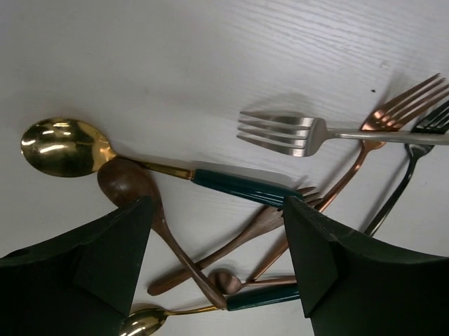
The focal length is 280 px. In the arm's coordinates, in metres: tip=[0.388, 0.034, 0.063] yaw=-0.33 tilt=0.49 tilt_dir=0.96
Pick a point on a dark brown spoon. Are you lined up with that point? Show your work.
Dark brown spoon: pixel (123, 181)
Where the gripper would land: (208, 170)
Gap right in the picture ≈ -0.055 m
Gap up in the picture ≈ 0.000 m
Picture right, in the arm's axes = (cos(yaw), sin(yaw)) = (cos(-0.33), sin(-0.33)) = (0.946, -0.324)
Picture up, in the arm's axes = (-sin(yaw), cos(yaw)) = (0.324, 0.946)
Move = gap right × picture right + gap up × picture up = -0.055 × (0.946, -0.324) + 0.000 × (0.324, 0.946) = (-0.052, 0.018) m
New position = tip + move = (0.388, 0.034) + (-0.052, 0.018) = (0.336, 0.052) m
Distance to move = √((-0.052)² + 0.018²) = 0.055 m
Lined up (within 0.02 m)? 0.055 ≥ 0.02, so no
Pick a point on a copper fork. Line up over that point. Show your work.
Copper fork: pixel (390, 117)
Where the gripper would land: (208, 170)
Gap right in the picture ≈ 0.130 m
Gap up in the picture ≈ 0.032 m
Picture right, in the arm's axes = (cos(yaw), sin(yaw)) = (cos(-0.33), sin(-0.33)) = (0.946, -0.324)
Picture up, in the arm's axes = (-sin(yaw), cos(yaw)) = (0.324, 0.946)
Move = gap right × picture right + gap up × picture up = 0.130 × (0.946, -0.324) + 0.032 × (0.324, 0.946) = (0.133, -0.012) m
New position = tip + move = (0.388, 0.034) + (0.133, -0.012) = (0.521, 0.022) m
Distance to move = √(0.133² + (-0.012)²) = 0.134 m
Lined up before the move (within 0.02 m)? 0.134 ≥ 0.02, so no
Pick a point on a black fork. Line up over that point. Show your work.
Black fork: pixel (436, 122)
Where the gripper would land: (208, 170)
Gap right in the picture ≈ 0.168 m
Gap up in the picture ≈ 0.027 m
Picture right, in the arm's axes = (cos(yaw), sin(yaw)) = (cos(-0.33), sin(-0.33)) = (0.946, -0.324)
Picture up, in the arm's axes = (-sin(yaw), cos(yaw)) = (0.324, 0.946)
Move = gap right × picture right + gap up × picture up = 0.168 × (0.946, -0.324) + 0.027 × (0.324, 0.946) = (0.168, -0.029) m
New position = tip + move = (0.388, 0.034) + (0.168, -0.029) = (0.556, 0.005) m
Distance to move = √(0.168² + (-0.029)²) = 0.170 m
Lined up before the move (within 0.02 m)? 0.170 ≥ 0.02, so no
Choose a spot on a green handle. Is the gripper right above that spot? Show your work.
Green handle: pixel (261, 192)
Where the gripper would land: (208, 170)
Gap right in the picture ≈ 0.036 m
Gap up in the picture ≈ -0.016 m
Picture right, in the arm's axes = (cos(yaw), sin(yaw)) = (cos(-0.33), sin(-0.33)) = (0.946, -0.324)
Picture up, in the arm's axes = (-sin(yaw), cos(yaw)) = (0.324, 0.946)
Move = gap right × picture right + gap up × picture up = 0.036 × (0.946, -0.324) + (-0.016) × (0.324, 0.946) = (0.029, -0.027) m
New position = tip + move = (0.388, 0.034) + (0.029, -0.027) = (0.417, 0.007) m
Distance to move = √(0.029² + (-0.027)²) = 0.040 m
Lined up (within 0.02 m)? 0.040 ≥ 0.02, so no
